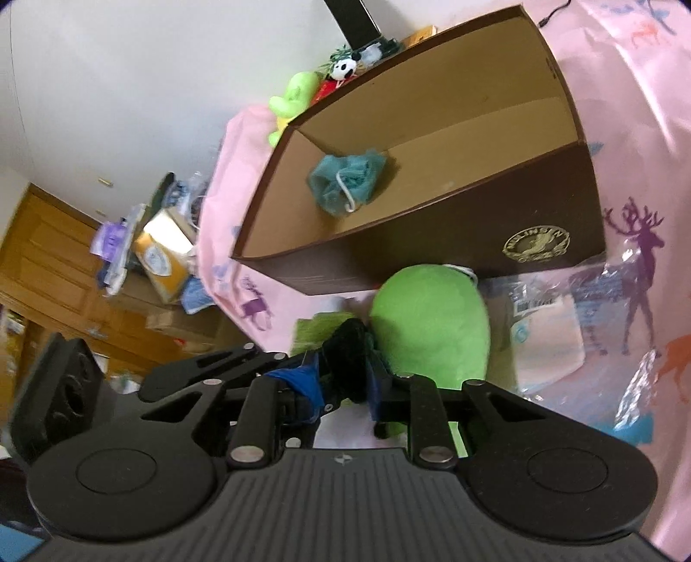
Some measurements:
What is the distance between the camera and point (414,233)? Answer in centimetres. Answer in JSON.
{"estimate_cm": 16.7}
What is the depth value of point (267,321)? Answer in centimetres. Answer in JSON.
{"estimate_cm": 52.1}
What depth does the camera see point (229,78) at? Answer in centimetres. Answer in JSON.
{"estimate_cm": 61.1}
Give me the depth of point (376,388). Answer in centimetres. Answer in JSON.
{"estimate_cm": 9.7}
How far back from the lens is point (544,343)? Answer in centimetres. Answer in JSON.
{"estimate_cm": 16.5}
